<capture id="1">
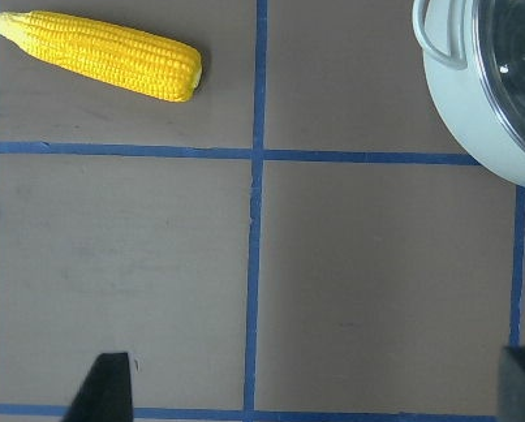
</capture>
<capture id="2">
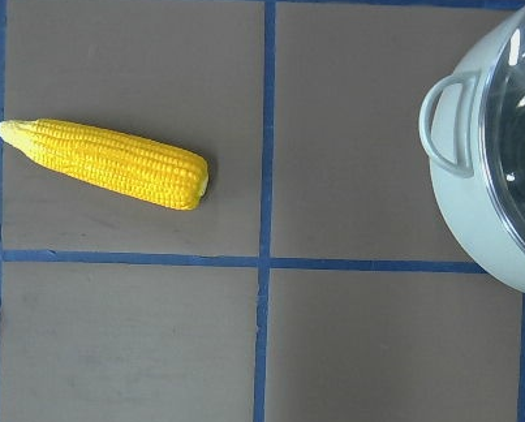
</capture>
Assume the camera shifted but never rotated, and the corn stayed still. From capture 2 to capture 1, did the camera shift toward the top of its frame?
No.
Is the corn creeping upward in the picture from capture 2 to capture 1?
Yes.
